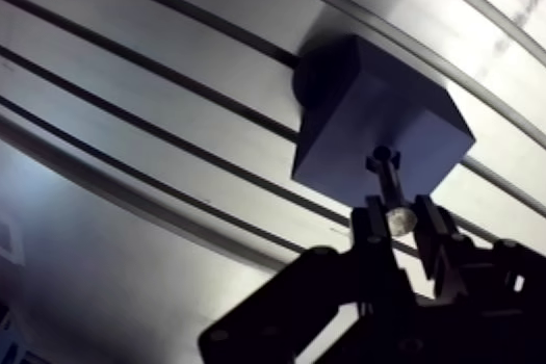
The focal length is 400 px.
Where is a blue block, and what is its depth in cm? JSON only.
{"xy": [341, 119], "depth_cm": 20.0}
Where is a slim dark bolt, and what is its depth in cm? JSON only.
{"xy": [386, 186], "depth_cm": 18.3}
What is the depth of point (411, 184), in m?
0.22
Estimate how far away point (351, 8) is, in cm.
24.0
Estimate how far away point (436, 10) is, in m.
0.23
